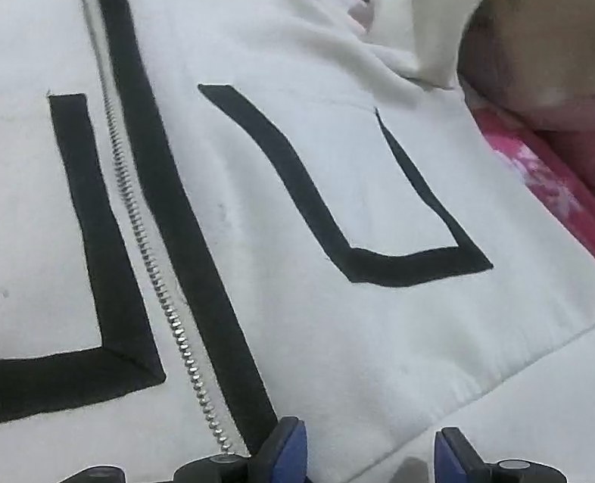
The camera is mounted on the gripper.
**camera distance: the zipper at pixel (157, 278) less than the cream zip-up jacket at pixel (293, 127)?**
yep

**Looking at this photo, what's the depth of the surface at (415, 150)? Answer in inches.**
approx. 12.0 inches

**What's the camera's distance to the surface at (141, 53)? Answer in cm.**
approx. 23.3 centimeters

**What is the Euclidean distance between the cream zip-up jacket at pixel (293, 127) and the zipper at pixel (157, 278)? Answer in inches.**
approx. 4.4 inches

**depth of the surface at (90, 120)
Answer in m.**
approx. 0.195 meters

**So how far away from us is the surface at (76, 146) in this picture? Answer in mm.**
approx. 183 millimeters

